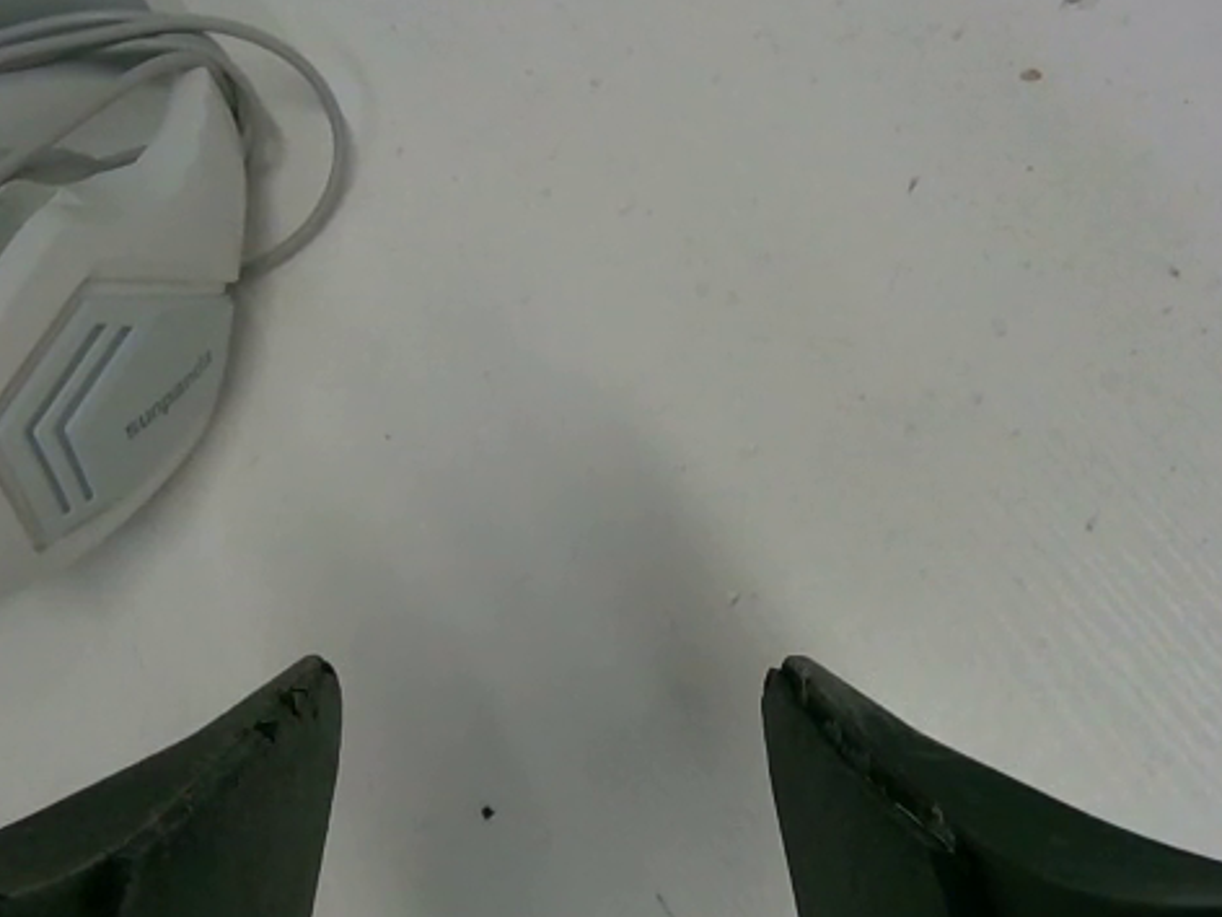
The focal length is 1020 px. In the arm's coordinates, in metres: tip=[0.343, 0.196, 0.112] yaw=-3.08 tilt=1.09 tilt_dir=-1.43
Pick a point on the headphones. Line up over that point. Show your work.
Headphones: at (9, 374)
Where the gripper would land: (629, 723)
Offset right in the picture ≈ -0.124 m
Offset up in the picture ≈ 0.073 m
Picture right, in the arm's axes = (cos(yaw), sin(yaw)) = (cos(-3.08), sin(-3.08)) = (-0.998, -0.062)
Picture up, in the arm's axes = (-sin(yaw), cos(yaw)) = (0.062, -0.998)
Move = offset right × picture right + offset up × picture up = -0.124 × (-0.998, -0.062) + 0.073 × (0.062, -0.998) = (0.128, -0.065) m
Goal = tip + move = (0.343, 0.196) + (0.128, -0.065) = (0.471, 0.131) m
Length of the move = √(0.128² + (-0.065)²) = 0.144 m
Already lined up (within 0.02 m)? 0.144 ≥ 0.02, so no
